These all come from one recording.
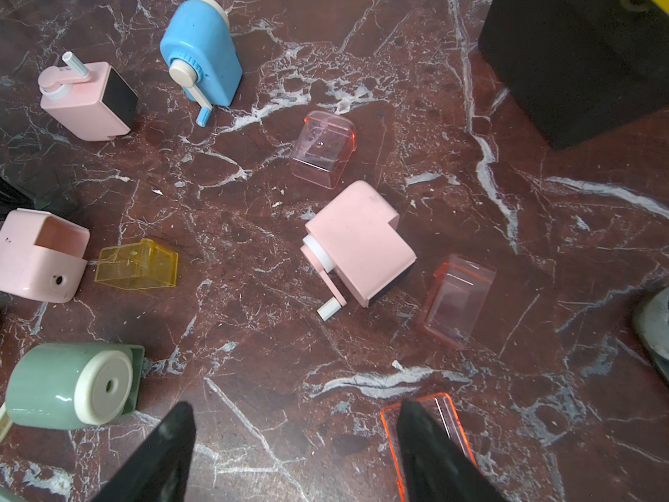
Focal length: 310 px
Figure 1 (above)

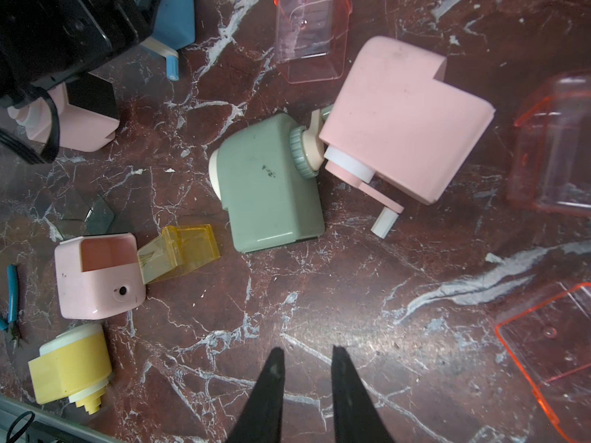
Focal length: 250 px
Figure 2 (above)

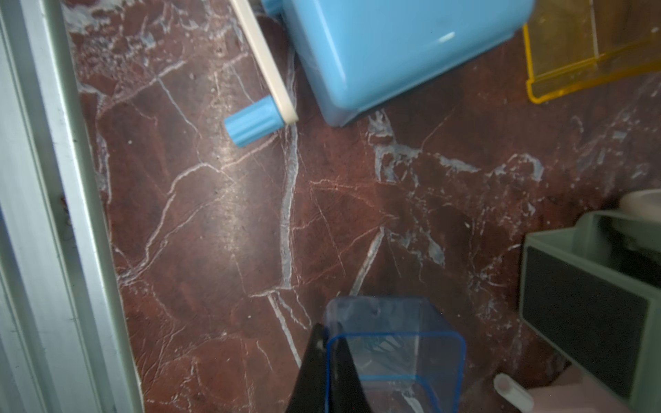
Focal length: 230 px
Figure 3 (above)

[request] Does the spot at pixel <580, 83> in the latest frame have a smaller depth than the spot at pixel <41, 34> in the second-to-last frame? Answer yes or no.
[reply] yes
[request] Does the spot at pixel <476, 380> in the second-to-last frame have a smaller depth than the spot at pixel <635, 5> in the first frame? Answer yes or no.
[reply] yes
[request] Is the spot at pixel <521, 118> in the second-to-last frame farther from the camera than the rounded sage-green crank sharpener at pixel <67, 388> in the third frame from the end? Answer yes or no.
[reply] no
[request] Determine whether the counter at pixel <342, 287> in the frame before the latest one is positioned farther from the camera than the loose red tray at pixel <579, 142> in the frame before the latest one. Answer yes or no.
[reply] yes
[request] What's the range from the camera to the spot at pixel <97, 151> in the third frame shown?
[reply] approximately 10.8 centimeters
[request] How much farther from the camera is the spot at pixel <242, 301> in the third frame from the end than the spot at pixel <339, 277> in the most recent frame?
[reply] 16.2 centimeters
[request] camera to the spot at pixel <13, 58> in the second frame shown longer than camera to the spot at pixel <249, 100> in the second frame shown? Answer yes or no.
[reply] no
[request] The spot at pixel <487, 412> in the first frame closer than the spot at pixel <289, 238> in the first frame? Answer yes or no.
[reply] yes
